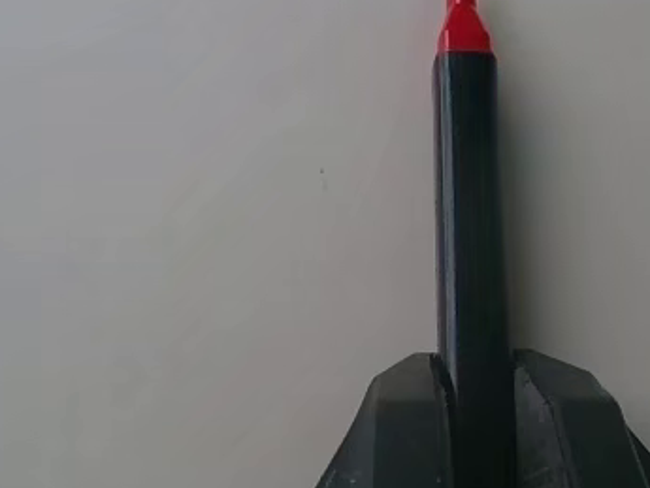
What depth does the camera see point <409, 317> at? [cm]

Maybe 10.4 cm.

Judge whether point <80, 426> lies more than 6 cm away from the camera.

yep

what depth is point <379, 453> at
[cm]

It's about 6.8 cm away.

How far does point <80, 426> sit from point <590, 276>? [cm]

My estimate is 7.5 cm.

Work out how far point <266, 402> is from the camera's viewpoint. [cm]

The camera is 10.2 cm from point <266, 402>.

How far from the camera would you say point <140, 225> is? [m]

0.118 m or so.

